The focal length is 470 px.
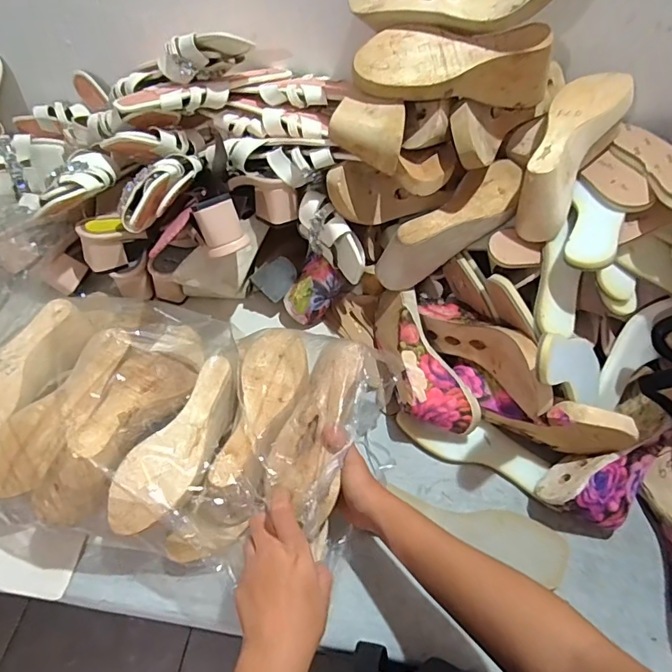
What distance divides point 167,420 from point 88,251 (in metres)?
0.31

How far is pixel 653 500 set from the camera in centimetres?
57.0

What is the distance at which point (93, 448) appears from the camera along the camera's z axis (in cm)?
43.9

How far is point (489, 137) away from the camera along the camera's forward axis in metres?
0.59

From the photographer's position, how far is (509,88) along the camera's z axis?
54.2 cm

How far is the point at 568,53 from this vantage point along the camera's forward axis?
631 millimetres

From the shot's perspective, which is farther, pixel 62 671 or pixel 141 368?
pixel 62 671

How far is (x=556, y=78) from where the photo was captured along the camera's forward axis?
629 mm

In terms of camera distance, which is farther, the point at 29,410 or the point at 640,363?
the point at 640,363

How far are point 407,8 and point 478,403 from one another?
45.7 cm

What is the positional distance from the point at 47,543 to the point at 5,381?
0.18m

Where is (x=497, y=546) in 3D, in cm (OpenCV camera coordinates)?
(18.2, 23.7, 53.3)

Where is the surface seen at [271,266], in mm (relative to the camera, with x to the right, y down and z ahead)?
(-94, -101, 687)

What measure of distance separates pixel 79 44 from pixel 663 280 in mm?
891

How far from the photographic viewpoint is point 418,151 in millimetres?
577

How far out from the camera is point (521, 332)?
0.56 m

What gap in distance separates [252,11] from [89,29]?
0.840ft

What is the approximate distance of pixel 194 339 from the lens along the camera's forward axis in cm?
64.8

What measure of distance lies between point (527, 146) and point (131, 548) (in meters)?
0.69

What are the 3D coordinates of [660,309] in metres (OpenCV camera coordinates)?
(0.415, -0.034, 0.605)

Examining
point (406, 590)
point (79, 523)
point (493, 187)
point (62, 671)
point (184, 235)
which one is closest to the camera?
point (79, 523)

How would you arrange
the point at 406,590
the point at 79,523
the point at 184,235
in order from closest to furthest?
1. the point at 79,523
2. the point at 406,590
3. the point at 184,235
